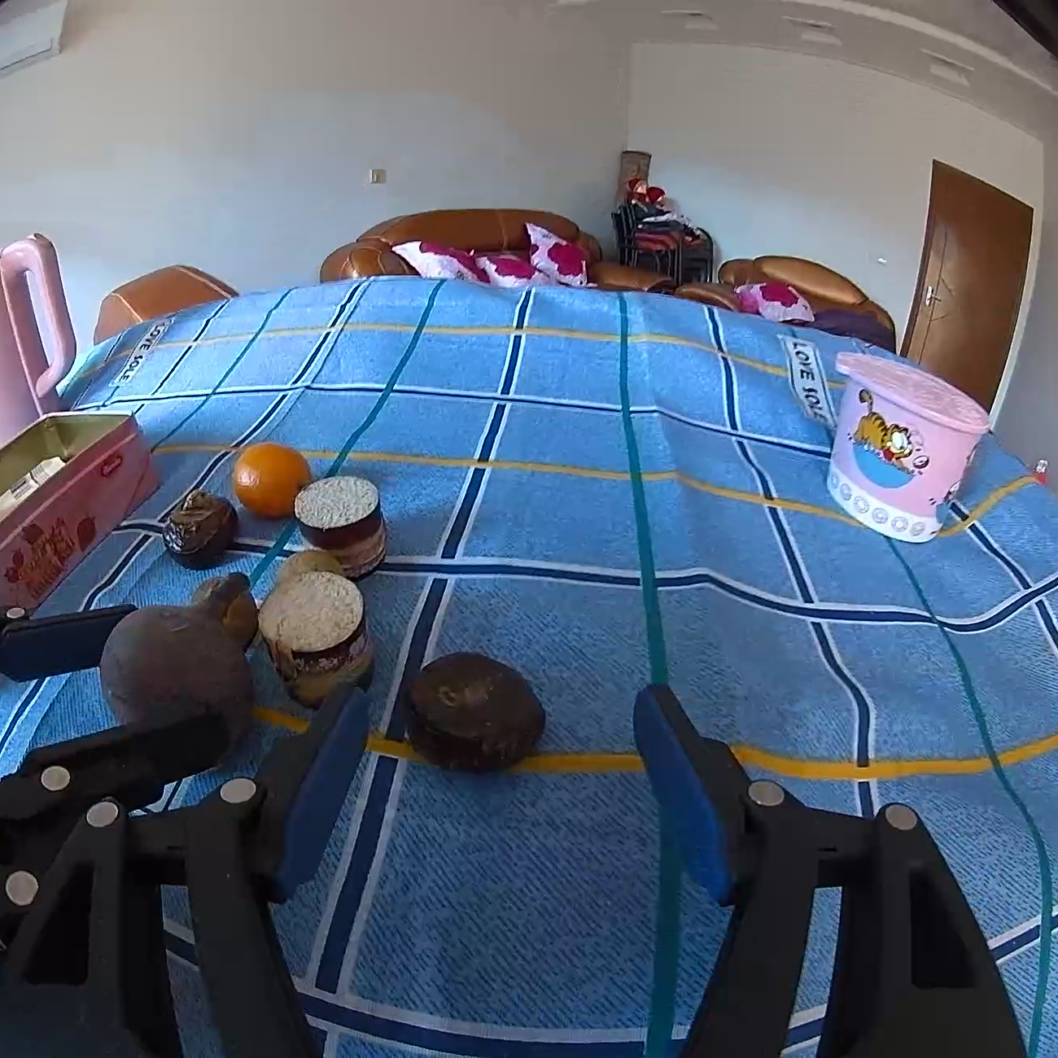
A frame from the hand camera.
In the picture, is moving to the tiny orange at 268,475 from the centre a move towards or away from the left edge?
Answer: Towards.
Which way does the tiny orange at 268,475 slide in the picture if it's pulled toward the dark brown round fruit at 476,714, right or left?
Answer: Right.
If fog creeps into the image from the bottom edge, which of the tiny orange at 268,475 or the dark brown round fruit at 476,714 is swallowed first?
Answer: The dark brown round fruit.
